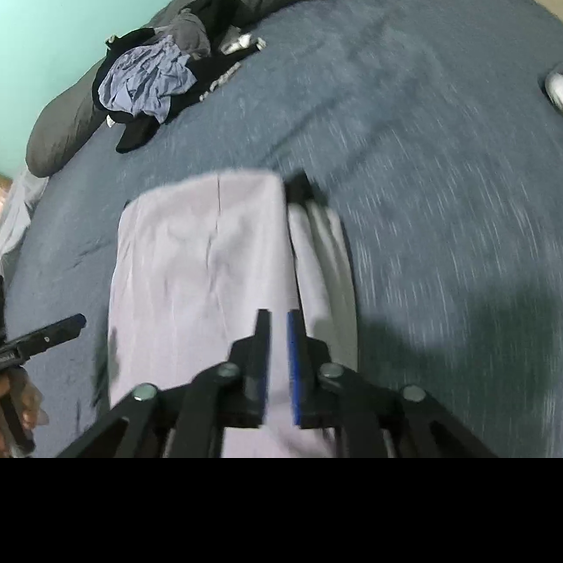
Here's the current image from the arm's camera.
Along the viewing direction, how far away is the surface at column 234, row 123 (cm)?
about 35.6 cm

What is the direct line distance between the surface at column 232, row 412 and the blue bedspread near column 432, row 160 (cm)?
about 23.1 cm

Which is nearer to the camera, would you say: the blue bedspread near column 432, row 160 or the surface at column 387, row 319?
the surface at column 387, row 319

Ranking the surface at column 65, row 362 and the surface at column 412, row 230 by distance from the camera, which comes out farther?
the surface at column 65, row 362

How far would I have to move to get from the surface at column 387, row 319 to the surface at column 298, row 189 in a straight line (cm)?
about 11.9 cm

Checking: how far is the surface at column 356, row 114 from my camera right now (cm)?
about 26.4 cm

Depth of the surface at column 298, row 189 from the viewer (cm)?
about 21.2 cm

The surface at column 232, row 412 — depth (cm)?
about 5.9 cm

